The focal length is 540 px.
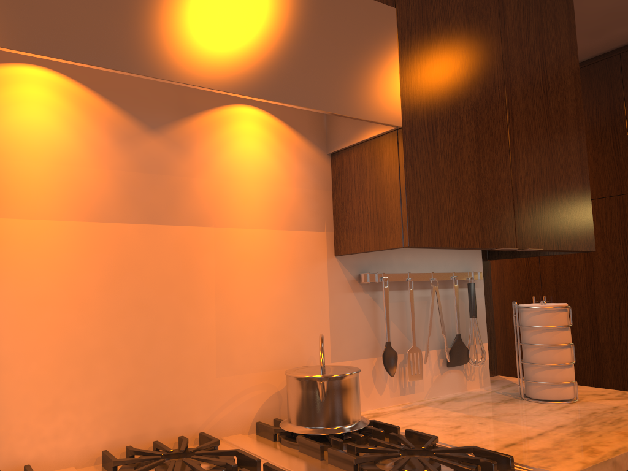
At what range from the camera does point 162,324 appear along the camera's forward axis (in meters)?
1.29

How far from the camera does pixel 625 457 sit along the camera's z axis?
3.72ft

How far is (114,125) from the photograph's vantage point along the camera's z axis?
4.17 ft

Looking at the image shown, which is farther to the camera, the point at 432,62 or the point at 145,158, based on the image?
the point at 432,62

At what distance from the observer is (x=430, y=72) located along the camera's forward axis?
4.81 feet

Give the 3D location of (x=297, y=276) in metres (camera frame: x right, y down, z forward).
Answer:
(-0.05, 0.11, 1.52)

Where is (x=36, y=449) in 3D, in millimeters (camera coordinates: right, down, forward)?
(-567, 437, 1111)

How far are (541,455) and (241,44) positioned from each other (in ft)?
3.47

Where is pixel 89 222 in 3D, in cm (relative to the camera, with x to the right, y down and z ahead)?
(-50, -3, 122)

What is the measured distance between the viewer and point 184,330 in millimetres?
1316

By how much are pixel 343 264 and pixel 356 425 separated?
0.49m

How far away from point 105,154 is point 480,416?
1.18 meters

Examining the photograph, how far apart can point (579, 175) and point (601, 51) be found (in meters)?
1.72

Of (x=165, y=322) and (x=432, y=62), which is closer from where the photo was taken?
(x=165, y=322)

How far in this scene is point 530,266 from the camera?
347cm

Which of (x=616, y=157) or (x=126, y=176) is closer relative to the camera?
(x=126, y=176)

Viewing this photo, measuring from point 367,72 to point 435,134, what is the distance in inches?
10.3

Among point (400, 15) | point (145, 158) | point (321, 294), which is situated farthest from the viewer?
point (321, 294)

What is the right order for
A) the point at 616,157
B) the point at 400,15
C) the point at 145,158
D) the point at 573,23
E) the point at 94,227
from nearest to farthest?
the point at 94,227
the point at 145,158
the point at 400,15
the point at 573,23
the point at 616,157

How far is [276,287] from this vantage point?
1.48 meters

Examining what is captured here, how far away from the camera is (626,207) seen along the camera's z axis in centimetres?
300

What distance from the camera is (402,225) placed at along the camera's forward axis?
1.37 metres

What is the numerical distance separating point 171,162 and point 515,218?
3.27 ft
